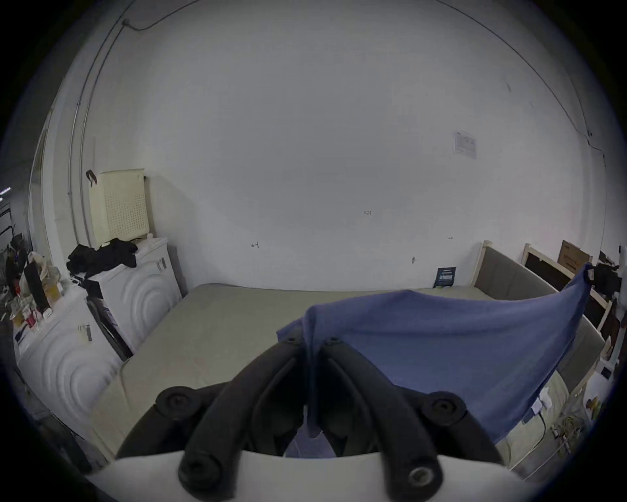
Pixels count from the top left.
Which one is less deep in the scene, the spot at pixel [362, 283] or the spot at pixel [304, 102]?
Answer:
the spot at pixel [304, 102]
What's the straight distance from the spot at pixel [412, 170] over to the spot at pixel [362, 283]?
Answer:
74.3 cm
the depth at the spot at pixel [412, 170]?
Answer:
88.6 cm
Hey, which is nearer the camera, the spot at pixel [413, 157] or the spot at pixel [155, 217]?
Answer:
the spot at pixel [413, 157]
Quick one: depth of the spot at pixel [211, 157]?
Answer:
88.3 cm
